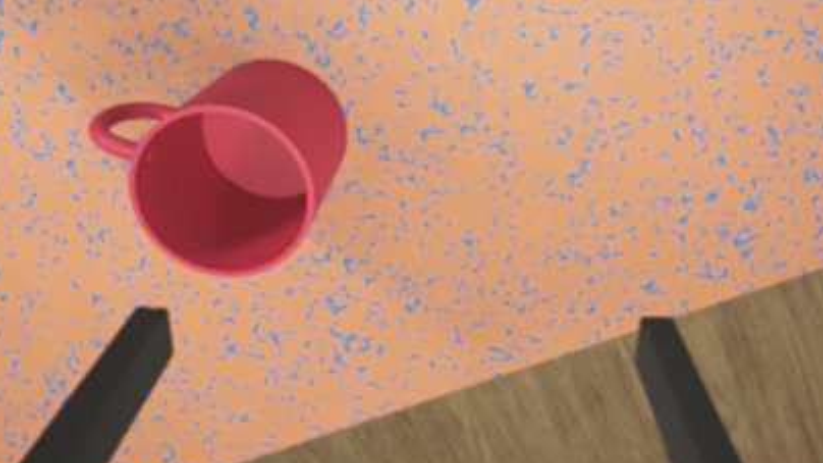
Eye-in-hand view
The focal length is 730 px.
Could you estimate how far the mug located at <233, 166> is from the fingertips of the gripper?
Roughly 313 millimetres
